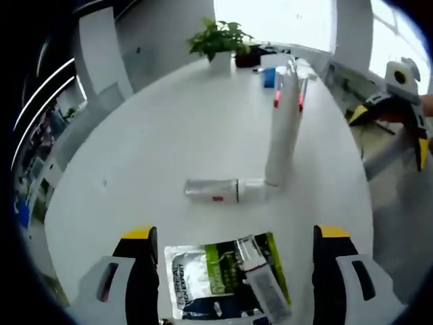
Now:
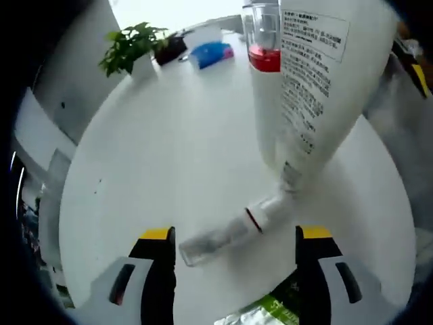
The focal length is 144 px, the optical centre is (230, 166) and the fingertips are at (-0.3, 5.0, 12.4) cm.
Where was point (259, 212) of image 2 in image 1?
[243, 186]
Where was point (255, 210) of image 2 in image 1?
[241, 184]
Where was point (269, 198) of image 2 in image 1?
[254, 182]
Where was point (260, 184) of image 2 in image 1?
[255, 170]
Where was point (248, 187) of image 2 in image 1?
[246, 170]
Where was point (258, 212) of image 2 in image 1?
[242, 186]
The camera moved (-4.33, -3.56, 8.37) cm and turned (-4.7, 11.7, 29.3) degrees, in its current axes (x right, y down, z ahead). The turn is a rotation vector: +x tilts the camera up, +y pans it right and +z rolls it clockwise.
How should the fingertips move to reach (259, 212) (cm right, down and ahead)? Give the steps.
Match in image 1: (243, 186)
Lens distortion: small
Without the rotation = (243, 186) rotated by (4.7, -11.7, -29.3) degrees = (220, 173)
Shift in x = 220 − 259 = -39 px
Pixels from centre = 220 − 230 = -10 px
Depth = (focal length × move right − pixels from centre × move ahead) / shift = (144 × (-4.33) − (-10) × 8.37) / (-39) = (-623.52 − (-83.7)) / (-39) = -539.82 / (-39) = 13.8 cm
Right of the camera ≈ 2.9 cm
Down from the camera ≈ 4.6 cm
From the fingertips = (right, down, depth) − fingertips = (2.9, 4.6, 13.8) − (-0.3, 5.0, 12.4) = (3.2, -0.4, 1.4) cm
Between the fingers? maybe
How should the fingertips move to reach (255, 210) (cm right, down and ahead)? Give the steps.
Match in image 1: (241, 184)
Lens distortion: small
Without the rotation = (241, 184) rotated by (4.7, -11.7, -29.3) degrees = (217, 172)
Shift in x = 217 − 255 = -38 px
Pixels from centre = 217 − 230 = -13 px
Depth = (focal length × move right − pixels from centre × move ahead) / shift = (144 × (-4.33) − (-13) × 8.37) / (-38) = (-623.52 − (-108.81)) / (-38) = -514.71 / (-38) = 13.5 cm
Right of the camera ≈ 2.5 cm
Down from the camera ≈ 4.4 cm
From the fingertips = (right, down, depth) − fingertips = (2.5, 4.4, 13.5) − (-0.3, 5.0, 12.4) = (2.8, -0.6, 1.1) cm
Between the fingers? maybe
